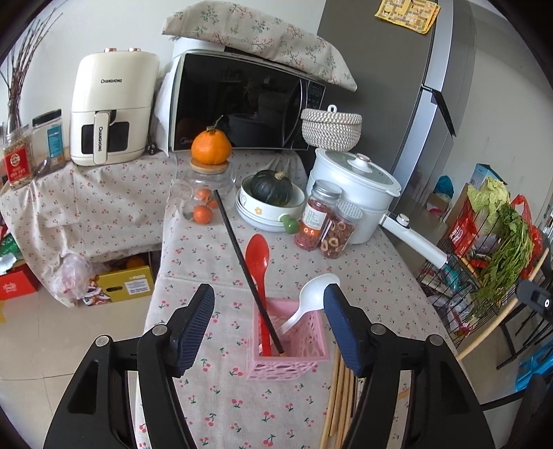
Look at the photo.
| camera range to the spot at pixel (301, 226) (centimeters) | 45 |
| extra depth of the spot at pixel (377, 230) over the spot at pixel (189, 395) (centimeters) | 43 |
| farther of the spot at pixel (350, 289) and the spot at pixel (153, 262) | spot at pixel (153, 262) |
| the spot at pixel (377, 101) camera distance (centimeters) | 59 |
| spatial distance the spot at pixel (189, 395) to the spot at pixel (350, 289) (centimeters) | 35 |
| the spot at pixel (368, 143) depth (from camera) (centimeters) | 67 |
